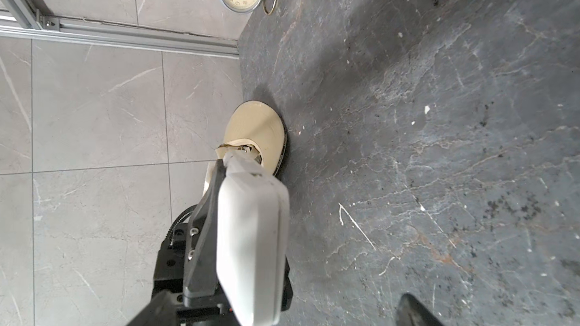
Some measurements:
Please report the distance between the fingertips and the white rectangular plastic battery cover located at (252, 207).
about 1.3 in
